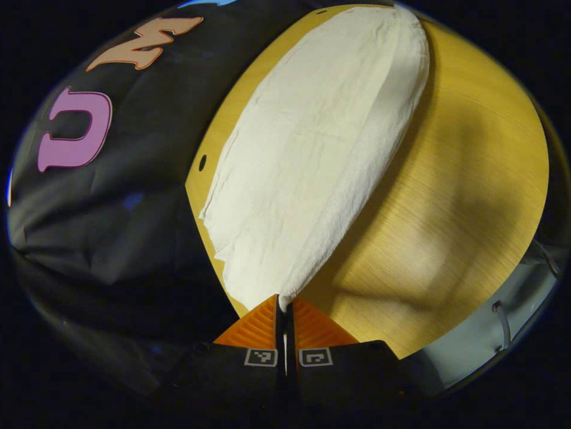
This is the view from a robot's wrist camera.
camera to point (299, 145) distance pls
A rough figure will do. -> 0.21 meters
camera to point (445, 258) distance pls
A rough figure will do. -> 0.10 meters
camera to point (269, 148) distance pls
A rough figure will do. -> 0.26 meters
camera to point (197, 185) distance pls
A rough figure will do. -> 0.50 meters
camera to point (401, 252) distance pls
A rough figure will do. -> 0.12 meters
